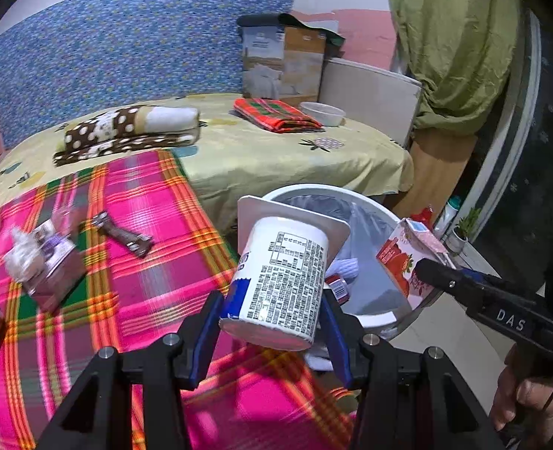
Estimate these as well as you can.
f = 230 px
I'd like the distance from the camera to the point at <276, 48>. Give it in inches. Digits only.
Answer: 35.2
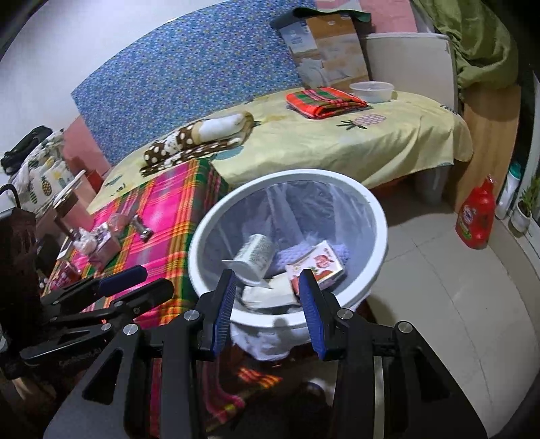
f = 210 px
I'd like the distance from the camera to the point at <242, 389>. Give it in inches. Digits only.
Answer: 7.4
